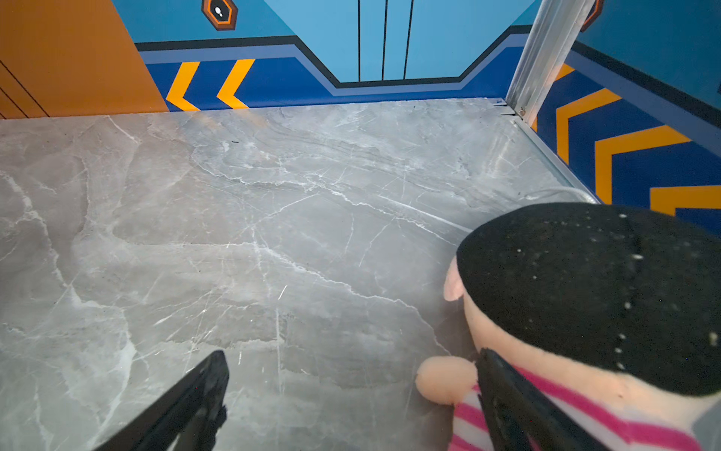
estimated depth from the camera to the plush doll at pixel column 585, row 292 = 10 centimeters
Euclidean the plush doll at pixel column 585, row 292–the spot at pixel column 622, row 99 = 32 centimeters
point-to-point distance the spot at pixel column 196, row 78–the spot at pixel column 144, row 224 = 26 centimeters
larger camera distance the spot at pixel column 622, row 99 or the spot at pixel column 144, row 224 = the spot at pixel column 622, row 99
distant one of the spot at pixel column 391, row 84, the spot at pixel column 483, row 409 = the spot at pixel column 391, row 84
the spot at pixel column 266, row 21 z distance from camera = 35 centimeters
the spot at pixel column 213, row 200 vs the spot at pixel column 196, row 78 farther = the spot at pixel column 196, row 78
